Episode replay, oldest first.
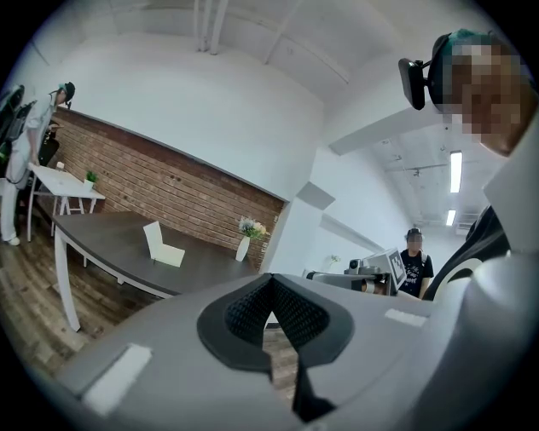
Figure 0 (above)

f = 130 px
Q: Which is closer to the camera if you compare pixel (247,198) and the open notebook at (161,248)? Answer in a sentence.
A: I'd say the open notebook at (161,248).
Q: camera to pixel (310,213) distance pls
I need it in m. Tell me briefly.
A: Estimated at 1.31 metres.
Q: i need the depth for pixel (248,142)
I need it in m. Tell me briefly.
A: Roughly 1.08 metres.
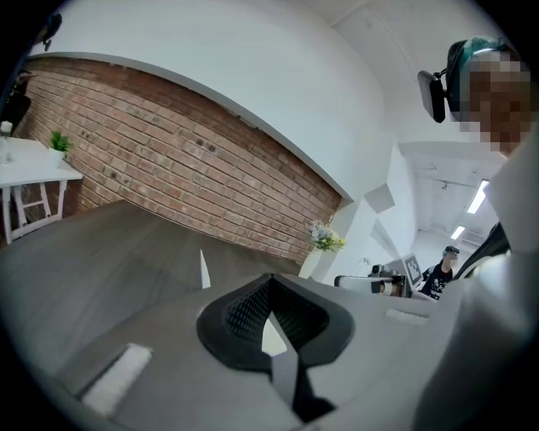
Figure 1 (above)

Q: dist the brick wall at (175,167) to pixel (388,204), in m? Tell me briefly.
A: Approximately 1.62 metres.
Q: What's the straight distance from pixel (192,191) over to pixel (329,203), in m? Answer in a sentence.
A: The distance is about 0.98 metres.
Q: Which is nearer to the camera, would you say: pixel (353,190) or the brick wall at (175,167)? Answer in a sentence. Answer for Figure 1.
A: The brick wall at (175,167) is the nearer one.
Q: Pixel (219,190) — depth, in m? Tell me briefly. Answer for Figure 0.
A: Looks like 1.14 metres.
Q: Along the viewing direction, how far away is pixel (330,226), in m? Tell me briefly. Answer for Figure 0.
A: Somewhere near 1.72 metres.
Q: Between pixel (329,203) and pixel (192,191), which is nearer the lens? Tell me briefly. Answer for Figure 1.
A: pixel (192,191)
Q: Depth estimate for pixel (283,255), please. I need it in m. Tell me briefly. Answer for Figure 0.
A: 1.21 metres from the camera.
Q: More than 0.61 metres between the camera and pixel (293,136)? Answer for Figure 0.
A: yep
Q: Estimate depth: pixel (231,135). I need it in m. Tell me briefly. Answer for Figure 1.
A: Maybe 0.61 metres.
